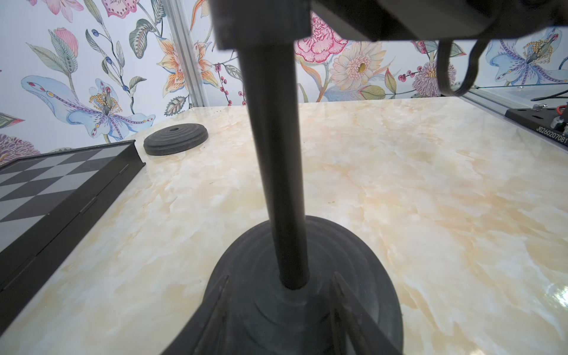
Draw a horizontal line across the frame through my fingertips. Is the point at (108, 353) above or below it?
The point at (108, 353) appears below the fingertips in the frame.

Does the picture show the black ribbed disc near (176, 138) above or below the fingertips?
The black ribbed disc near (176, 138) appears above the fingertips in the picture.

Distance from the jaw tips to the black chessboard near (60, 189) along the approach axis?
The along-axis distance from the fingertips to the black chessboard near (60, 189) works out to 0.103 m.

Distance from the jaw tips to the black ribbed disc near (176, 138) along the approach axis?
The along-axis distance from the fingertips to the black ribbed disc near (176, 138) works out to 0.270 m.

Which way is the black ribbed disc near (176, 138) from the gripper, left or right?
For alignment with the black ribbed disc near (176, 138), the direction of travel is left.

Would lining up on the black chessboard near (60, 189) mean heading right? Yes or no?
no

